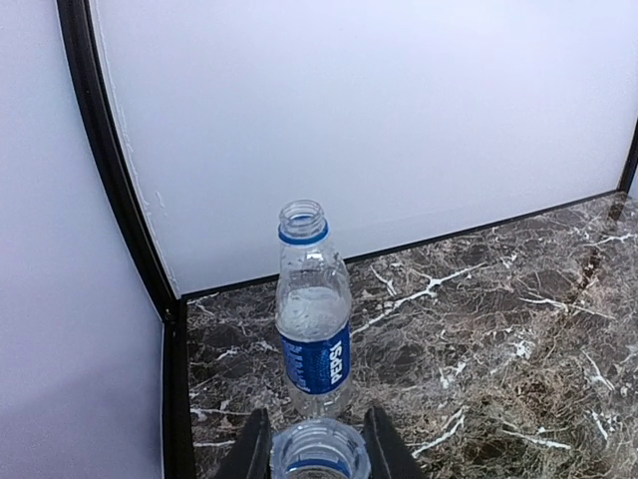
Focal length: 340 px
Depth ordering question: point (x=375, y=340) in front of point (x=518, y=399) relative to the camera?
no

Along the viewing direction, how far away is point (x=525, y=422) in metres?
0.279

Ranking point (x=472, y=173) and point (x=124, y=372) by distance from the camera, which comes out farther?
point (x=472, y=173)

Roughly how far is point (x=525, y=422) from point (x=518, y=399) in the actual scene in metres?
0.030

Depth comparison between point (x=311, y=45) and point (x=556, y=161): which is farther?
point (x=556, y=161)

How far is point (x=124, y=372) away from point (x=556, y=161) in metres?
0.831

